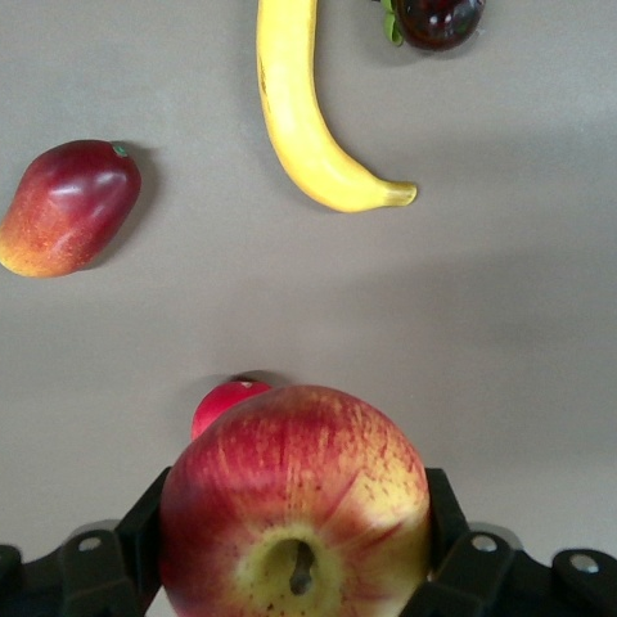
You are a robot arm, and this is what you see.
Input: Pick the farther one: the long yellow banana or the apple.
Output: The long yellow banana
Input: What's the span of the red-orange mango-like fruit at (64, 206) along its longest direction, in inches? Roughly is fine.
Output: 4 inches
Input: I'd like to know the distance between the apple at (296, 503) and the small dark fruit at (432, 19). In inches, please. Roughly is fine.
Output: 11 inches
